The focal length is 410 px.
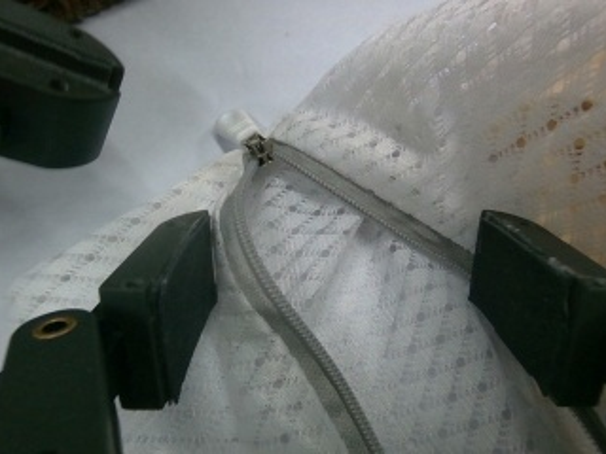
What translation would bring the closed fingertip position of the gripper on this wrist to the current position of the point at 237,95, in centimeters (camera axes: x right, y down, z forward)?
(-3.5, -5.2, 2.6)

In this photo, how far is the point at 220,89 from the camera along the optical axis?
0.14 metres

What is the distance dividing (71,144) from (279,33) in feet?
0.28

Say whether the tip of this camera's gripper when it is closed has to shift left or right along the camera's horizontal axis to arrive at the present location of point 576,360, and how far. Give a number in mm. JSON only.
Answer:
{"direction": "right", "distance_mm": 31}

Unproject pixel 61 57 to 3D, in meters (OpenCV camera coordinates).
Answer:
(-0.056, -0.040, 0.098)

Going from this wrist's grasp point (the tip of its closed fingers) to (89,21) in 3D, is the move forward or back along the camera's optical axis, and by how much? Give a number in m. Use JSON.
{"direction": "forward", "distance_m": 0.043}

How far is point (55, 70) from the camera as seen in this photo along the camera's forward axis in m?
0.10

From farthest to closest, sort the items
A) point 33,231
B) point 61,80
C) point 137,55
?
point 137,55 → point 33,231 → point 61,80

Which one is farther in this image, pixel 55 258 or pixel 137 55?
pixel 137 55

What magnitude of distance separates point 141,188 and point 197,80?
0.146 ft

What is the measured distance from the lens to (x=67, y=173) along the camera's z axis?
12.6 centimetres

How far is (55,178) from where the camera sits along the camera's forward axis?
125 millimetres

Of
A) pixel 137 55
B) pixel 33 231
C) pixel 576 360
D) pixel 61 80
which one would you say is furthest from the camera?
pixel 137 55

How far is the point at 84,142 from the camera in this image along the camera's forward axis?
0.338ft

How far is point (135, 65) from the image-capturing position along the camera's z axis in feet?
0.48

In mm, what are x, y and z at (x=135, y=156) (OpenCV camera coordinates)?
(-51, -22, 128)

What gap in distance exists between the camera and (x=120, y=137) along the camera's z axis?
0.13 metres

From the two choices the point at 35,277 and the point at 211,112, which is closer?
the point at 35,277

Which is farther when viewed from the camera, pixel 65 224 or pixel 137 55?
pixel 137 55

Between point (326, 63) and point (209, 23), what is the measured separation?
0.05 metres

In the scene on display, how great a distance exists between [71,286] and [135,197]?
0.03m

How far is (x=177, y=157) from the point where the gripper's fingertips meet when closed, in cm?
6.2

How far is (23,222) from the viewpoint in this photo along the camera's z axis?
0.12 meters

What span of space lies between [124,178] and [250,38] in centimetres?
6.9

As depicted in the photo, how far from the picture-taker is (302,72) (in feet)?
0.46

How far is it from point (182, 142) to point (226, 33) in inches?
2.01

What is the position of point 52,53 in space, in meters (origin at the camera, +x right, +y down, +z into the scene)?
(-0.058, -0.040, 0.097)
